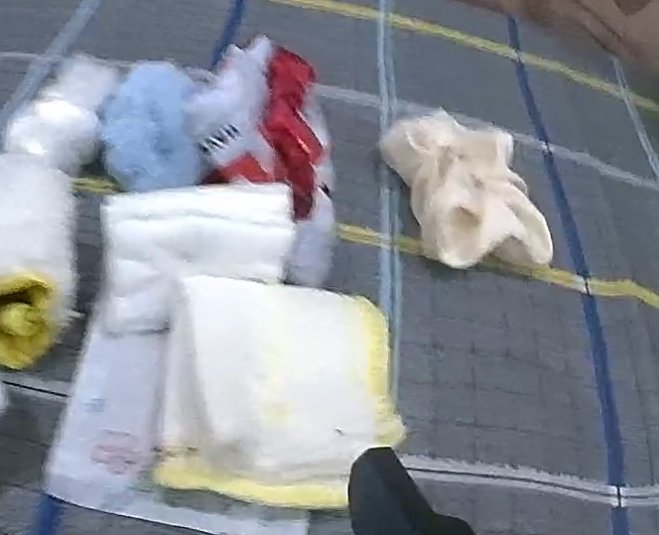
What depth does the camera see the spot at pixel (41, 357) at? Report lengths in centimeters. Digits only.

20.9

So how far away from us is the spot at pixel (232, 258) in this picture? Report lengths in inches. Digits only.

7.9

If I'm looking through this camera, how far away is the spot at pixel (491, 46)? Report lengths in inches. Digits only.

17.2

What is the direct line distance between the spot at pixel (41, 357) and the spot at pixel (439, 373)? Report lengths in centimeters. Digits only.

15.4

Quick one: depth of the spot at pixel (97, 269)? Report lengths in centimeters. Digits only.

24.1

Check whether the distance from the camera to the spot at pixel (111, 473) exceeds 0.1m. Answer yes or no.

yes

